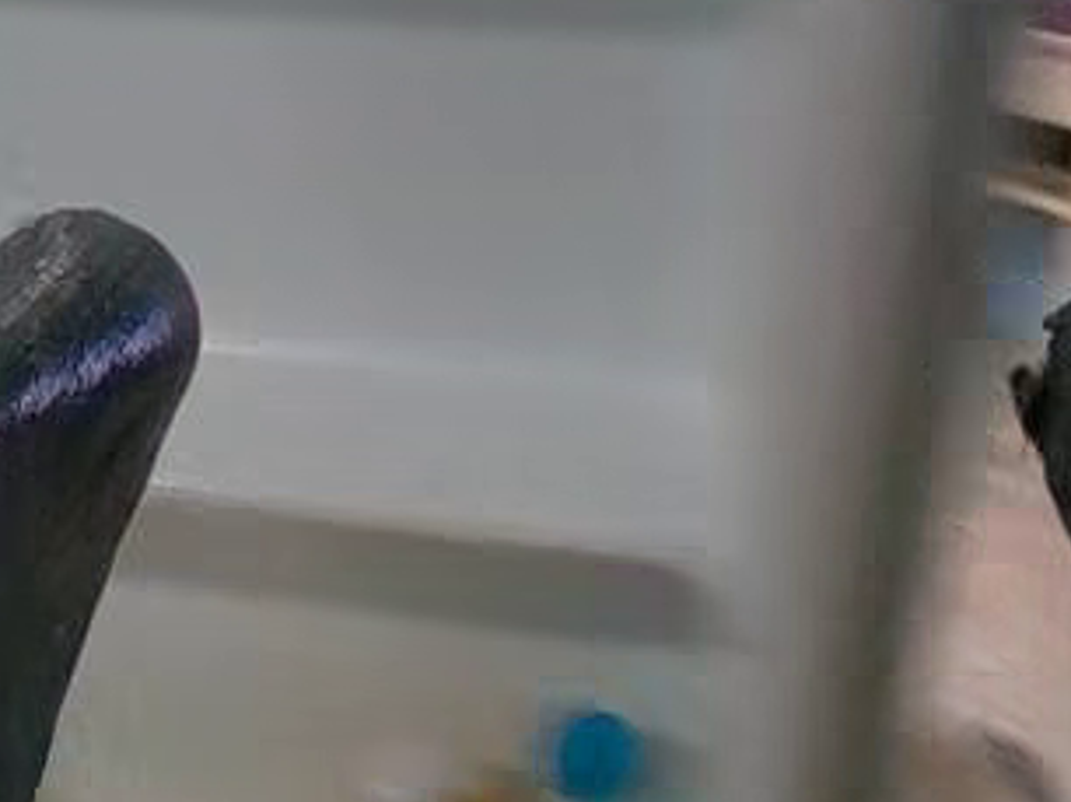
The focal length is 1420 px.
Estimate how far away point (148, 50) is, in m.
0.39
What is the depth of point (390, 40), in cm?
37.0
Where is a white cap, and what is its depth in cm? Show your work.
Location: (418, 789)
Edges: (365, 787), (463, 787)
Apparent span = 463 − 365 = 98 px
True span ≈ 3.3 cm
Depth = focal length × true span / apparent span = 1420 × 3.3 / 98 = 47.8 cm
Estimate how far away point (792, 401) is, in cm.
34.0
